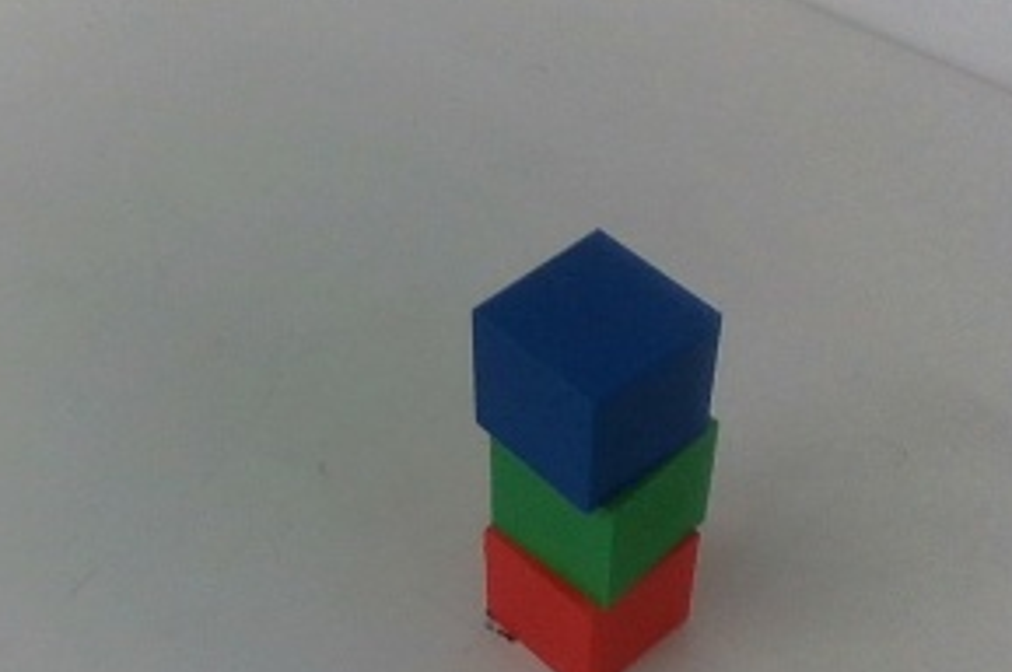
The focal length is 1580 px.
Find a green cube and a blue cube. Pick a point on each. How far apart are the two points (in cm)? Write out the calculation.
Green cube: at (600, 547), depth ≈ 46.7 cm
Blue cube: at (593, 337), depth ≈ 43.0 cm
Offset across the image ≈ 6.0 cm
Depth offset = 46.7 - 43.0 = 3.7 cm
Distance = sqrt(offset across the image^2 + depth offset^2) = sqrt(6.0^2 + 3.7^2) = 7.0 cm
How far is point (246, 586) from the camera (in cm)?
57.4
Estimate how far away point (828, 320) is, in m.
0.624
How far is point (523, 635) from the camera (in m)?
0.541
